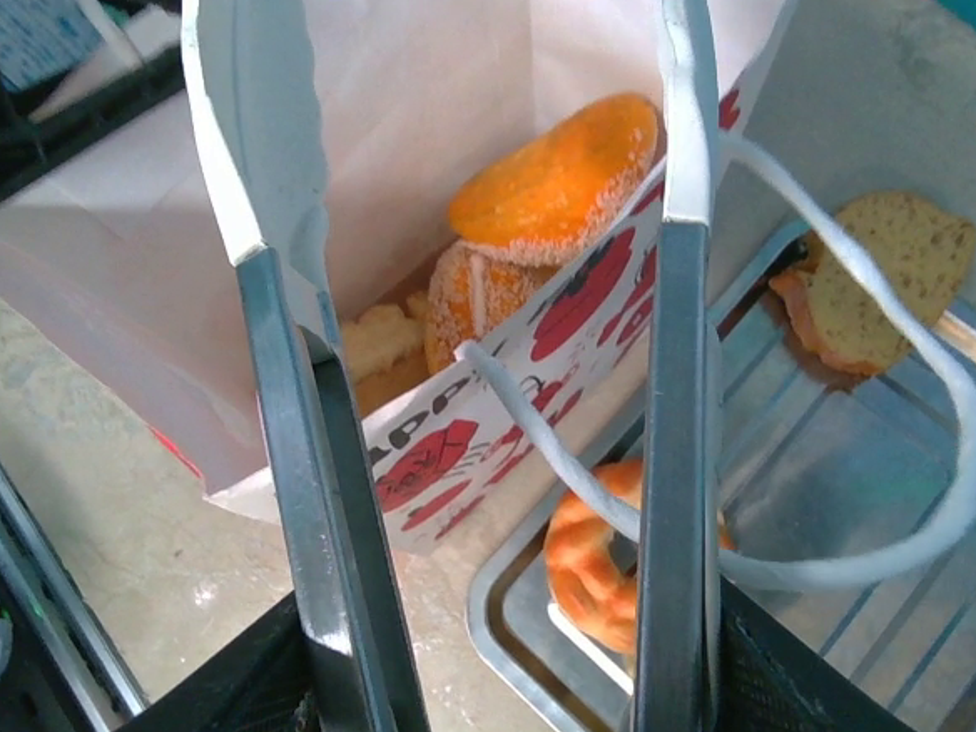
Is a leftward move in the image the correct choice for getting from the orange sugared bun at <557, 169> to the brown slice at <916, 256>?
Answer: No
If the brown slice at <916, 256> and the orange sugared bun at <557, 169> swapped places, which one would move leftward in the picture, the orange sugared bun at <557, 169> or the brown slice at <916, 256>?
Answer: The brown slice
